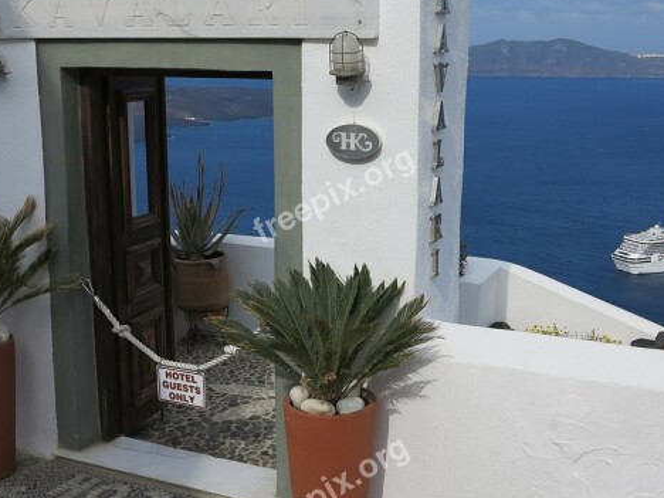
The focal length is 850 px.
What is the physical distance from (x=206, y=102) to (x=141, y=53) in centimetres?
4667

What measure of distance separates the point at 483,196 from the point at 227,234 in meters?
70.1

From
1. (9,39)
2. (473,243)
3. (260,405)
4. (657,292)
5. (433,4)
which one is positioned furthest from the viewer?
(473,243)

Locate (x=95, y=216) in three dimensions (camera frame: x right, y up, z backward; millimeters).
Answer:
(-1527, 212, -5581)

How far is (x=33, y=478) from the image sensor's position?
18.3 ft

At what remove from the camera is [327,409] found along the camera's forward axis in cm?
432

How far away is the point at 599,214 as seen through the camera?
72.1 meters

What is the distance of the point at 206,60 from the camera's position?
189 inches

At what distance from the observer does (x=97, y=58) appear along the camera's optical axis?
5.13 m

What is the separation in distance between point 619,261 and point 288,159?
5106 centimetres

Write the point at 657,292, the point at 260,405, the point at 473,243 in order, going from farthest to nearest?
the point at 473,243 > the point at 657,292 > the point at 260,405

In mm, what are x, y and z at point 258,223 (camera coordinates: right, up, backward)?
(-680, 239, -7991)

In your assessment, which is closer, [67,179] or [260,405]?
[67,179]

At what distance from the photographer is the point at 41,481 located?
18.1 feet

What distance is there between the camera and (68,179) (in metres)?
5.39

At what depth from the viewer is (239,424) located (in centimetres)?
631

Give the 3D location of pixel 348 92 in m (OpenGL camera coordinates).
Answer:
(0.09, 0.82, -4.47)

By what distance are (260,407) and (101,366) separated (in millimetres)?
1333

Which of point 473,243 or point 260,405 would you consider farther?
point 473,243

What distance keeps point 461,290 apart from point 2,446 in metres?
3.55

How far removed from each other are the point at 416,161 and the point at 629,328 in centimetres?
340

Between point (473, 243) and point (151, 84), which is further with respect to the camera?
point (473, 243)

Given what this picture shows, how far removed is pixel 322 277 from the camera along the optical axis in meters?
4.46
